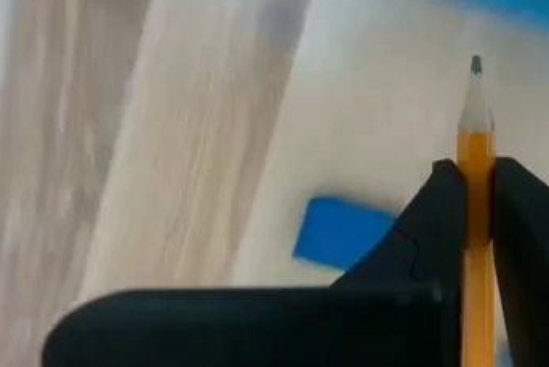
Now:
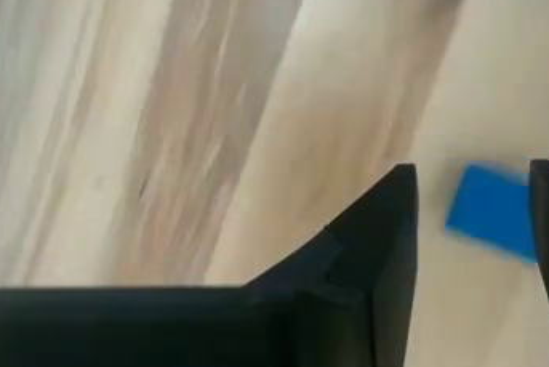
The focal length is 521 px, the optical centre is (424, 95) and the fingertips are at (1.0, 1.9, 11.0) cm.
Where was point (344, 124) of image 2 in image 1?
[194, 166]
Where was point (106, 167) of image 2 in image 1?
out of view
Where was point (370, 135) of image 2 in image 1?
[220, 176]
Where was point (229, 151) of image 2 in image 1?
[83, 200]
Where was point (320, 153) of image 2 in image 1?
[174, 194]
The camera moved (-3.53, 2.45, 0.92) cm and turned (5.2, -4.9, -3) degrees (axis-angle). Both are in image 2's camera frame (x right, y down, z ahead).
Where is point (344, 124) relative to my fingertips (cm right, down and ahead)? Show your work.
In image 1: (194, 166)
Lens distortion: small
Corrected for the turn = (194, 166) rotated by (-5.2, 4.9, 3) degrees = (238, 201)
Parallax in x = 238 - 344 = -106 px
Pixels from centre = 238 - 424 = -186 px
Depth = (focal length * move right - pixels from centre * move ahead) / parallax = (521 * (-3.53) - (-186) * 0.92) / (-106) = (-1839.13 - (-171.12)) / (-106) = -1668.01 / (-106) = 15.7 cm
Right of the camera = (x - centre x) * depth / focal length = (344 - 424) * 15.7 / 521 = -2.4 cm
Down from the camera = (y - centre y) * depth / focal length = (124 - 95) * 15.7 / 521 = 0.9 cm
Offset = (right, down, depth) - fingertips = (-2.4, 0.9, 15.7) - (1.0, 1.9, 11.0) = (-3.4, -1.0, 4.7) cm
Would the fingertips close on that exact spot? no
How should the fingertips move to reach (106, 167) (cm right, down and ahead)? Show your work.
In image 1: out of view, so can't triangulate
Depth ≈ 15.5 cm
Right of the camera ≈ -9.6 cm
Down from the camera ≈ 2.2 cm
Offset = (right, down, depth) - fingertips = (-9.6, 2.2, 15.5) - (1.0, 1.9, 11.0) = (-10.6, 0.3, 4.5) cm
Would the fingertips close on that exact spot? no
